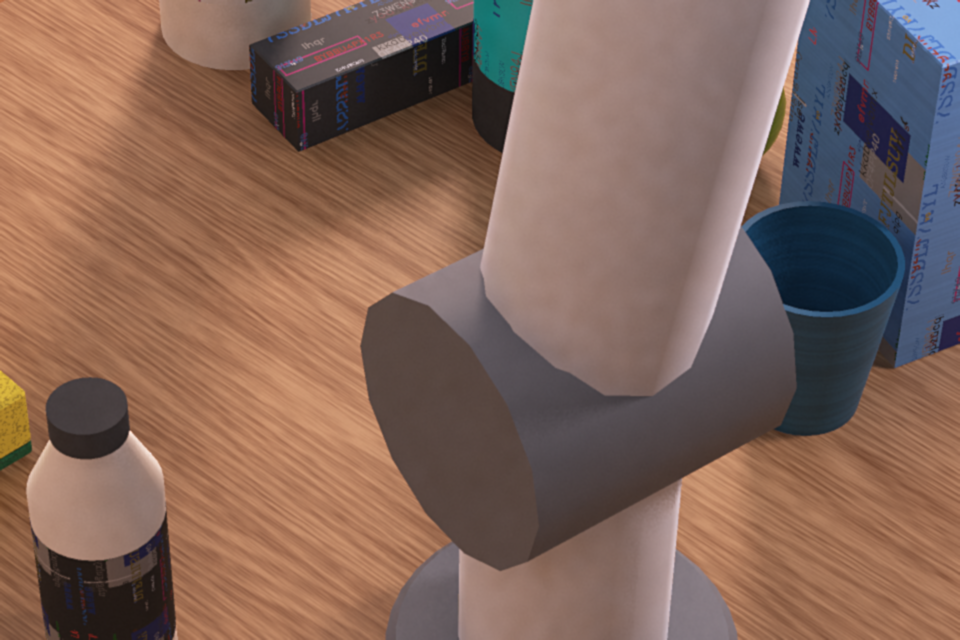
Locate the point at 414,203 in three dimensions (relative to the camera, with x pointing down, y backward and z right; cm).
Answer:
(-5.5, -135.2, -3.1)

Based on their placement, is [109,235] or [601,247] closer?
[601,247]

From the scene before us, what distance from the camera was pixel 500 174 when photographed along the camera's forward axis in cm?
93.7

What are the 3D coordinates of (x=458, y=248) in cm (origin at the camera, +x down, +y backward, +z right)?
(-3.3, -132.9, -1.0)

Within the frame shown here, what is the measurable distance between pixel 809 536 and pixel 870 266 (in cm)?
12.2

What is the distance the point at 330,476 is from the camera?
48.06 inches

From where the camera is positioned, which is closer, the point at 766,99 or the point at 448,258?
the point at 766,99

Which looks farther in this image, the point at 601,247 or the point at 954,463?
the point at 954,463

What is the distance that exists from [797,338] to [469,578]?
0.682 feet

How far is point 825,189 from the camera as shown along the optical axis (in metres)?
1.280

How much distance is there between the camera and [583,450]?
955 millimetres

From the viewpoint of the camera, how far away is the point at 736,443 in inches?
39.84

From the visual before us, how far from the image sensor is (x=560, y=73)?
2.819 feet

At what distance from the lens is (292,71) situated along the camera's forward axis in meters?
1.362

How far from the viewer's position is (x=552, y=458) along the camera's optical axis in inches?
37.30

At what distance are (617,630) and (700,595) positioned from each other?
0.082 metres

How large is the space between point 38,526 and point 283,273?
0.270 metres
